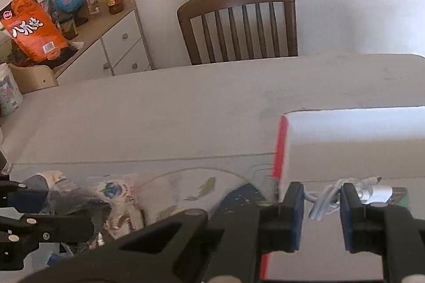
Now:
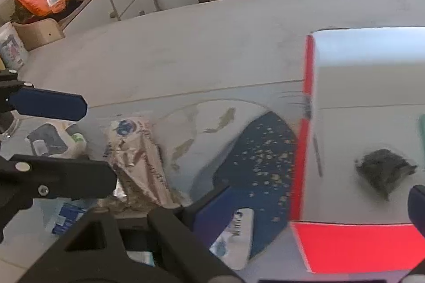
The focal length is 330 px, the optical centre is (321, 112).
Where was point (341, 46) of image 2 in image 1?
[314, 127]
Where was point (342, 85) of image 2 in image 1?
[316, 162]
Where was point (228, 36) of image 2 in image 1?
[213, 103]
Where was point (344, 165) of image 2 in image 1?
[315, 239]
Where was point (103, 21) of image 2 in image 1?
[97, 73]
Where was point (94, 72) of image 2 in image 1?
[84, 127]
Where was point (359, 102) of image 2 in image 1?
[332, 177]
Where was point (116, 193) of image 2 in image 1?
hidden
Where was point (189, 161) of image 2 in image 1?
hidden
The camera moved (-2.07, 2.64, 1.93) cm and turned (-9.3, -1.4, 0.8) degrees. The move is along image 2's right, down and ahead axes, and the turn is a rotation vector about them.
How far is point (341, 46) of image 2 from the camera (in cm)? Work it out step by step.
Match in image 1: (314, 127)
Lens distortion: small
With the camera's turn undone = (314, 127) rotated by (9.3, 1.4, -0.8) degrees = (322, 73)
Disparity in y = 73 - 46 = 27 px
Pixels from centre = 73 - 112 = -39 px
Depth = (focal length × move down - pixels from centre × move ahead) / disparity = (330 × 2.64 - (-39) × 1.93) / 27 = (871.2 - (-75.27)) / 27 = 946.47 / 27 = 35.1 cm
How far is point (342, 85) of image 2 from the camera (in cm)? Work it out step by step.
Match in image 1: (316, 162)
Lens distortion: small
With the camera's turn undone = (316, 162) rotated by (9.3, 1.4, -0.8) degrees = (324, 108)
Disparity in y = 108 - 85 = 23 px
Pixels from centre = 108 - 112 = -4 px
Depth = (focal length × move down - pixels from centre × move ahead) / disparity = (330 × 2.64 - (-4) × 1.93) / 23 = (871.2 - (-7.72)) / 23 = 878.92 / 23 = 38.2 cm
